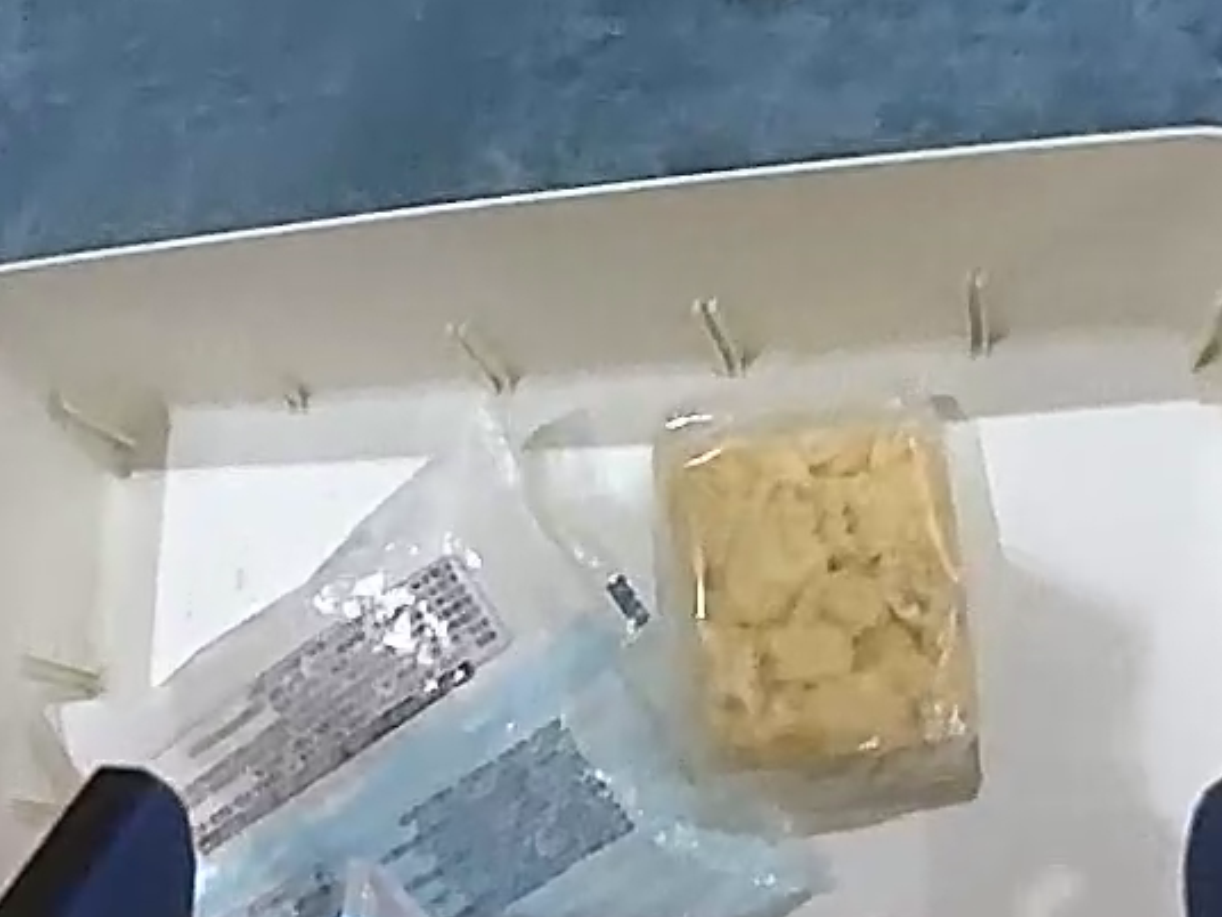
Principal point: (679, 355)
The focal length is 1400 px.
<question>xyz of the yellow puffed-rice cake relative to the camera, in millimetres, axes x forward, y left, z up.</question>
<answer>285, -28, -48</answer>
